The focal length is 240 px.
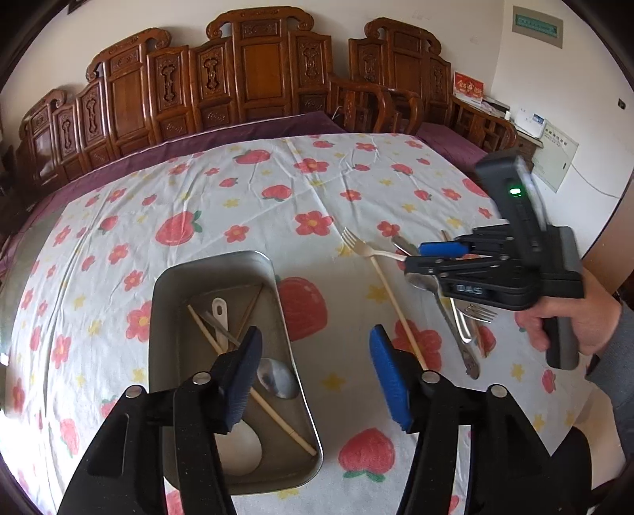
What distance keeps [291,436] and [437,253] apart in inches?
9.11

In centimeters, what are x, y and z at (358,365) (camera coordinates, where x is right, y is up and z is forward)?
(3.9, -9.1, 21.7)

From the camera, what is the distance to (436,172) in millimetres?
482

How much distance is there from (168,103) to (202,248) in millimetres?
1068

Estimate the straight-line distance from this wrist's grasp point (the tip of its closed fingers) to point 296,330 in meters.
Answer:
0.113

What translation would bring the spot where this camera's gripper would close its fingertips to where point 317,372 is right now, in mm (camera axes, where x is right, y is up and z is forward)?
(1, -60, 81)

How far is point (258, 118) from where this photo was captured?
999 millimetres

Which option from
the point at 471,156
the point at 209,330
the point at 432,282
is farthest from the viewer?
the point at 471,156

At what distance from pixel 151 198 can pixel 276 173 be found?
257 millimetres

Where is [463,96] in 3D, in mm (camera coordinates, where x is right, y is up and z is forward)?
(970, 1148, 1086)

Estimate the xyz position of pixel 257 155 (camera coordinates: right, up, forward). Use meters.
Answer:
(-0.130, 0.253, 0.485)

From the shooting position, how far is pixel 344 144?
0.537 m

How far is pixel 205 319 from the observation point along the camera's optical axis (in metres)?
0.229

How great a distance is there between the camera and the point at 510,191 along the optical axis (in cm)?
10.8

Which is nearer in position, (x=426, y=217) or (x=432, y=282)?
(x=432, y=282)

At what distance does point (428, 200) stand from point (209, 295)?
1.278 ft

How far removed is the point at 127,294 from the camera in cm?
25.1

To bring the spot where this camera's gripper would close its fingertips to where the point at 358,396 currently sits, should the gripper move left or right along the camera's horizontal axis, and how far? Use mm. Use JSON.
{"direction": "right", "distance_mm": 38}

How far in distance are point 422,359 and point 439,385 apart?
16.9 centimetres

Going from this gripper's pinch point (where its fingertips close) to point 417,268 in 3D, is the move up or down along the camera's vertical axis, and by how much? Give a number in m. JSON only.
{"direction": "up", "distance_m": 0.036}

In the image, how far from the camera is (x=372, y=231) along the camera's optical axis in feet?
1.104

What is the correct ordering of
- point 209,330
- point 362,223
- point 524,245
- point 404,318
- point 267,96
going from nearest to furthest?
point 524,245 → point 209,330 → point 404,318 → point 362,223 → point 267,96

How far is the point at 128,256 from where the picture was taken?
291 millimetres

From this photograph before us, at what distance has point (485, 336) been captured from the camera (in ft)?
0.764

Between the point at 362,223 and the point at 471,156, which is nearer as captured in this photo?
the point at 362,223

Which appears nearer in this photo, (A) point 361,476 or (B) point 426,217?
(A) point 361,476

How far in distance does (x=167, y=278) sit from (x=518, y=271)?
0.992ft
